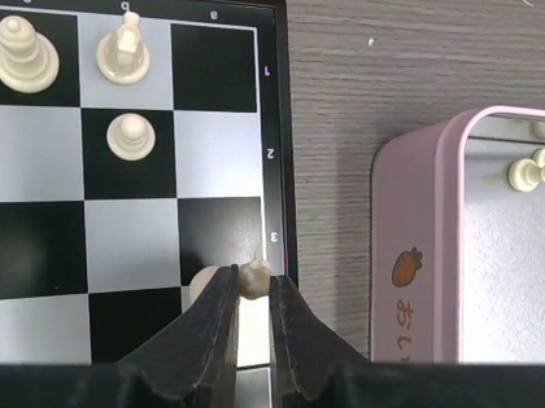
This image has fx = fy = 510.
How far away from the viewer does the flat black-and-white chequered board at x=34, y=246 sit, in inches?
Around 6.4 inches.

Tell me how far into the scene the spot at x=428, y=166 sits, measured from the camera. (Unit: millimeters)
Around 187 millimeters.

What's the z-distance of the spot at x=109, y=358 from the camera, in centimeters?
Around 16.9 centimeters.

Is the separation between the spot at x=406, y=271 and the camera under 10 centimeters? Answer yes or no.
No.

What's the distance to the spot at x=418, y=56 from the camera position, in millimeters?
Around 238 millimeters.

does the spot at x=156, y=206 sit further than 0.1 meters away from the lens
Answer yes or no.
Yes.

